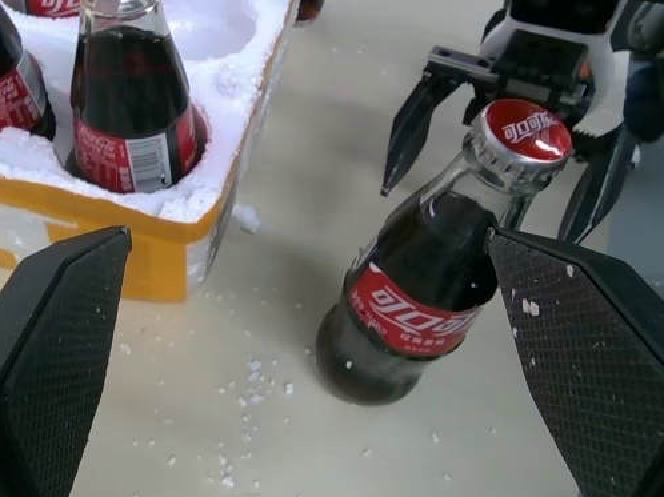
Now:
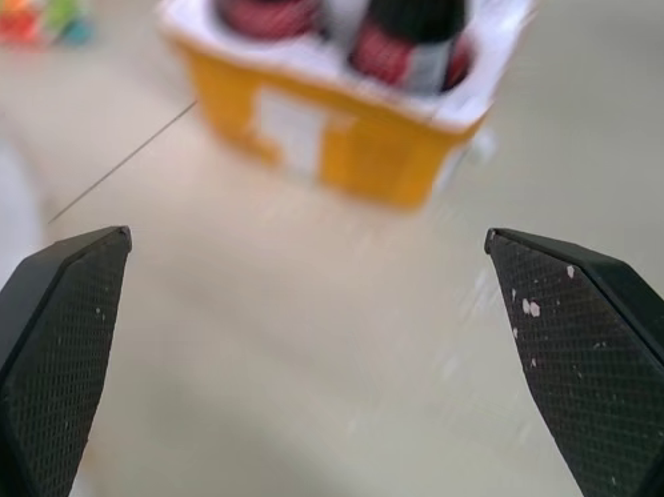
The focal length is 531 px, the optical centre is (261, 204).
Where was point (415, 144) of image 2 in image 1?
[154, 240]
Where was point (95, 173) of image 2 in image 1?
out of view
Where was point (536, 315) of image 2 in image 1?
on the gripper
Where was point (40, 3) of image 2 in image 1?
out of view
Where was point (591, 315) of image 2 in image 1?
on the gripper
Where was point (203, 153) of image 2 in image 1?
out of view
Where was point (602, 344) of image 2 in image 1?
on the gripper
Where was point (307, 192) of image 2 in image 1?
hidden
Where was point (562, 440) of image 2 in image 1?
on the gripper
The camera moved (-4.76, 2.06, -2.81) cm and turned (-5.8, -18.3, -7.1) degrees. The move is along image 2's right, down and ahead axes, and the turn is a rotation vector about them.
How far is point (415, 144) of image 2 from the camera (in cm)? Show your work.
In image 1: (154, 240)
Lens distortion: small
With the camera's turn undone = (154, 240) rotated by (5.8, 18.3, 7.1) degrees = (325, 183)
Disparity in x = 325 - 415 = -90 px
Pixels from centre = 325 - 261 = 64 px
Depth = (focal length * move right - pixels from centre * move ahead) / disparity = (531 * (-4.76) - 64 * (-2.81)) / (-90) = (-2527.56 - (-179.84)) / (-90) = -2347.72 / (-90) = 26.1 cm
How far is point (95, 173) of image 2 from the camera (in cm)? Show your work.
In image 1: out of view, so can't triangulate
Depth: about 35.2 cm
